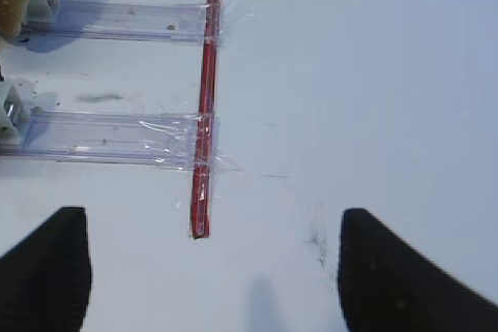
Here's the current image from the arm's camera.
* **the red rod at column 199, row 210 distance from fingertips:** 0.191 meters
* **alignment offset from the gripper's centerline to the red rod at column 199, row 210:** left 0.008 meters, then down 0.098 meters
